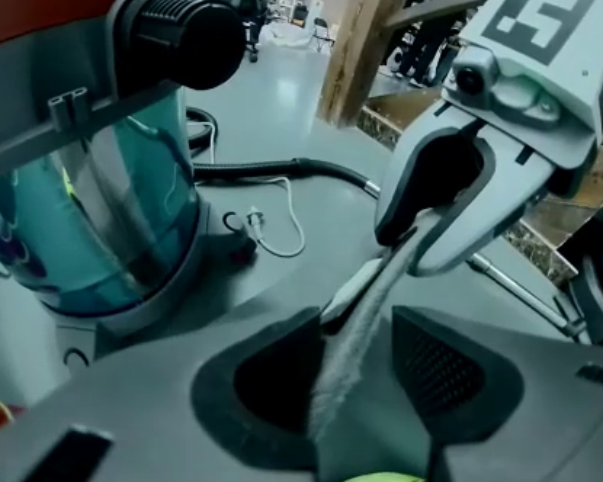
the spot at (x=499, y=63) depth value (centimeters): 6.1
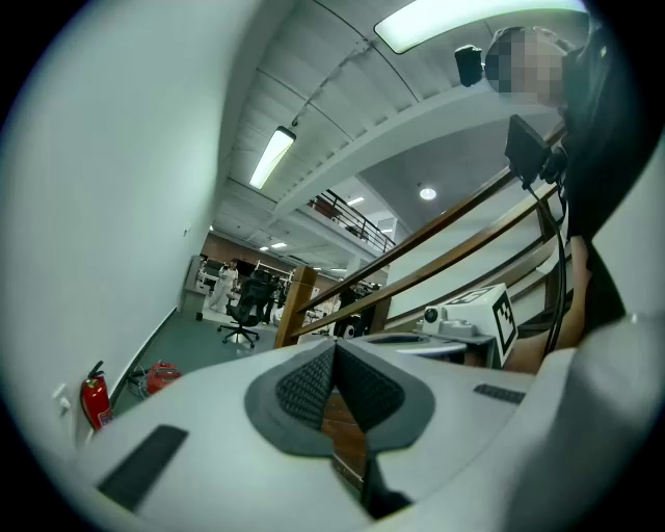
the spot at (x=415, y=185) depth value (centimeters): 415.2
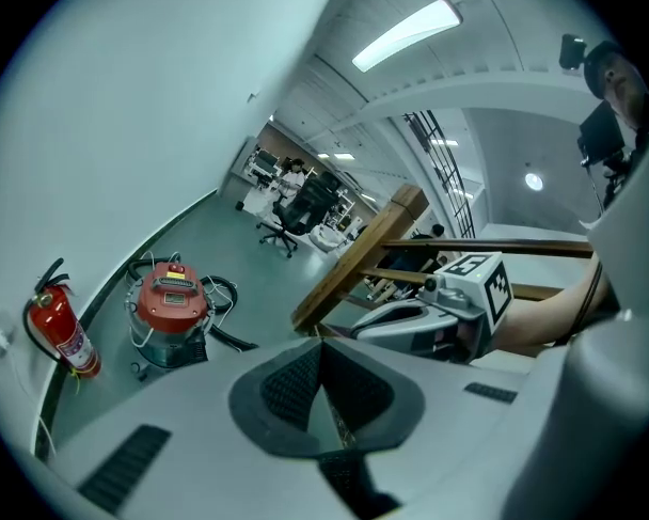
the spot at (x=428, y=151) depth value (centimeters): 274.5
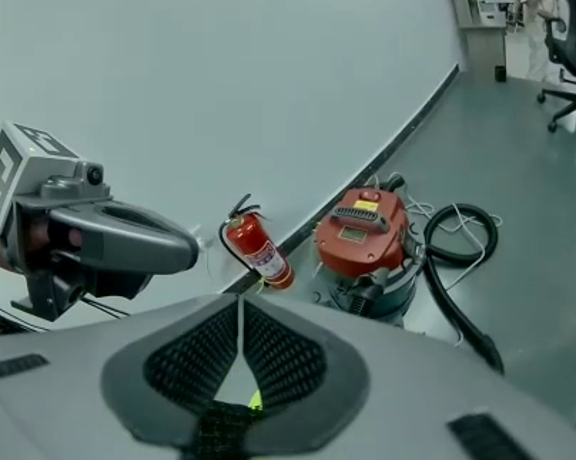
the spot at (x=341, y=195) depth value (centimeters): 109.9
